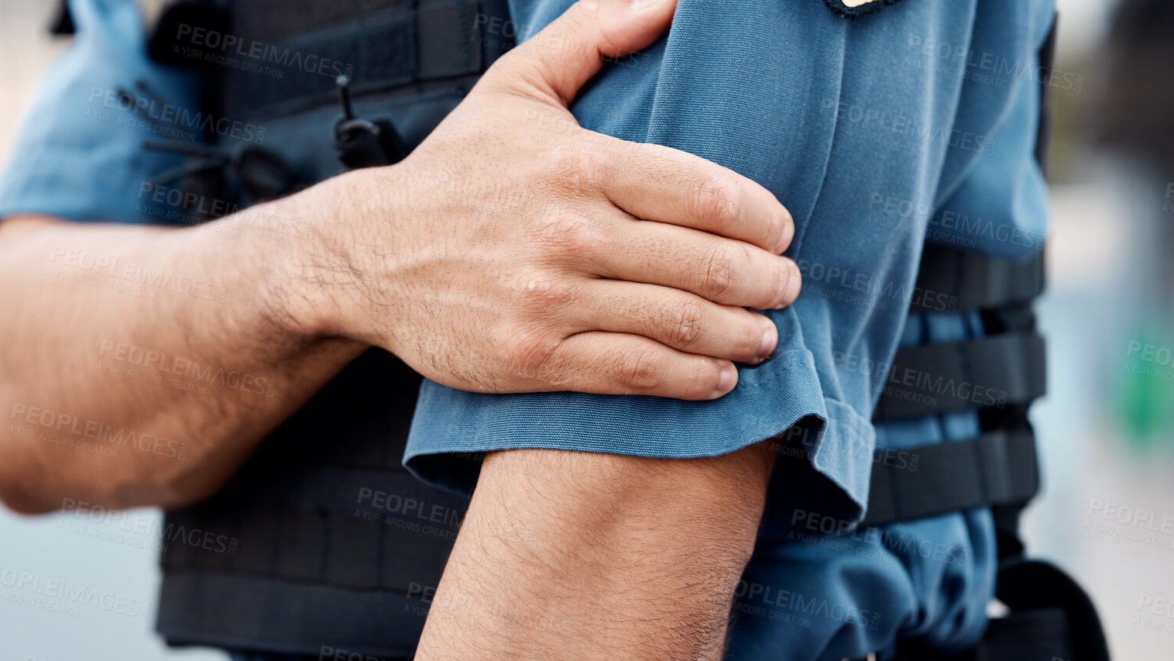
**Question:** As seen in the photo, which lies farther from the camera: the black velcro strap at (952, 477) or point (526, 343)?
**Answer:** The black velcro strap at (952, 477).

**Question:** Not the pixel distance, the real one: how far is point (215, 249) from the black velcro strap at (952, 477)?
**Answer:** 16 in.

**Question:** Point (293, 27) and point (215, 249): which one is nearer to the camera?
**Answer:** Point (215, 249).

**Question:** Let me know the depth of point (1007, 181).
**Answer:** 25 in.

